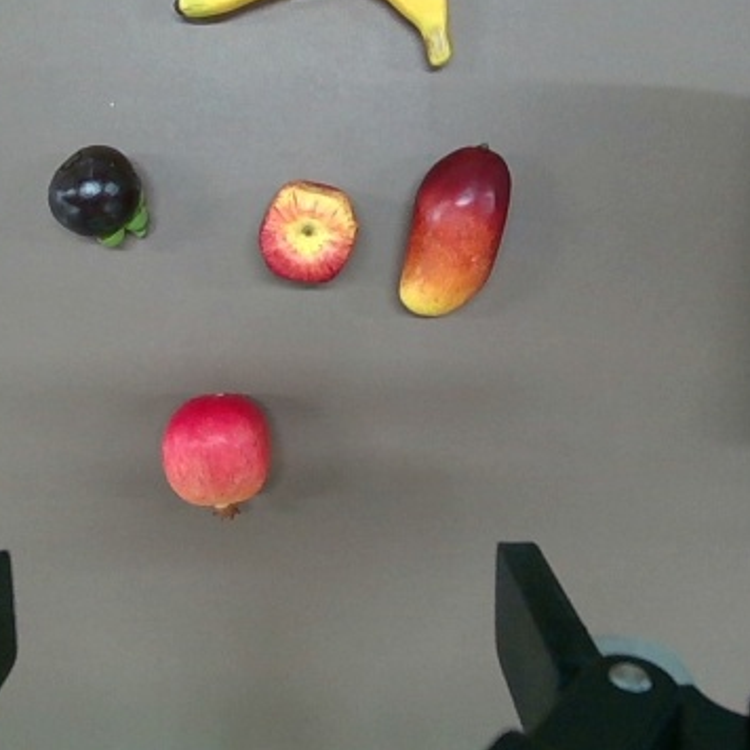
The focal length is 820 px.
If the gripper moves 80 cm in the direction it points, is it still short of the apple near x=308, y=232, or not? no
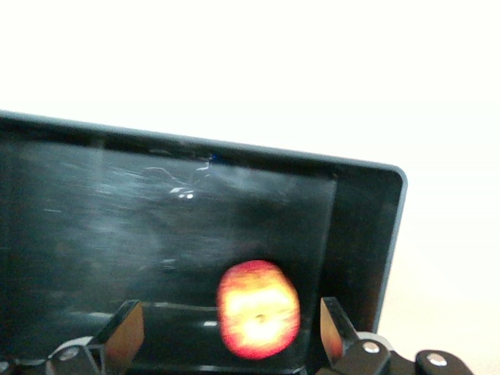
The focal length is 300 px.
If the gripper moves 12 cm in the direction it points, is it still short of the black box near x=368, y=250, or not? no
